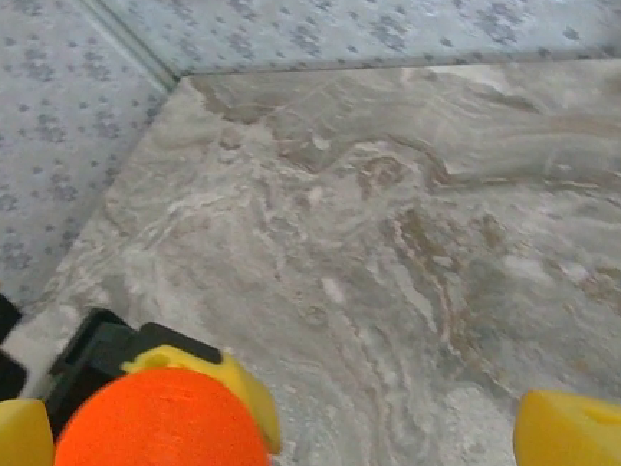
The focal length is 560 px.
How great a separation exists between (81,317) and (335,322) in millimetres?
351

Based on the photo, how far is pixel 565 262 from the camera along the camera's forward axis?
1.300ft

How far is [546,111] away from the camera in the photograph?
468 millimetres

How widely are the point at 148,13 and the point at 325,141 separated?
0.363m

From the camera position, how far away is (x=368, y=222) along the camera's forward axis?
0.505 metres

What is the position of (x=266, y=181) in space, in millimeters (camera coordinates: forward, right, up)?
(608, -48, 56)

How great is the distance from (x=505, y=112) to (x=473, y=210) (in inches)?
3.93

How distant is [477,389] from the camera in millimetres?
383

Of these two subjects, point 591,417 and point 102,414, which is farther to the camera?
point 102,414

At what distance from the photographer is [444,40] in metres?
0.549

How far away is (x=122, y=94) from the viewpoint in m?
0.839

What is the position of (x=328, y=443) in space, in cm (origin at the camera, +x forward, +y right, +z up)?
(41.7, 1.2, -15.3)

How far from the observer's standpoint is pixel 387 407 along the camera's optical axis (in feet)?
1.341

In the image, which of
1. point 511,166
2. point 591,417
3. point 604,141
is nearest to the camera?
point 591,417

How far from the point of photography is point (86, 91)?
31.35 inches

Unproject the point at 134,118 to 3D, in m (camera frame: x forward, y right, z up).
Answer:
(0.861, -0.277, 0.180)

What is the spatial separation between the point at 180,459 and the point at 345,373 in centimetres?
32.3

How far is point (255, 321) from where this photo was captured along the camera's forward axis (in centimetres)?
51.3

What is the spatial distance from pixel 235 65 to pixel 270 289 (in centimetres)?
38.9

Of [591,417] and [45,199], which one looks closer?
[591,417]

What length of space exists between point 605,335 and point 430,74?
0.307 meters

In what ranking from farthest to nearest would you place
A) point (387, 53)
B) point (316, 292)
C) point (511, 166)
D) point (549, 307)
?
point (387, 53) > point (316, 292) > point (511, 166) > point (549, 307)

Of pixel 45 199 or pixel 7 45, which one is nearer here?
pixel 7 45
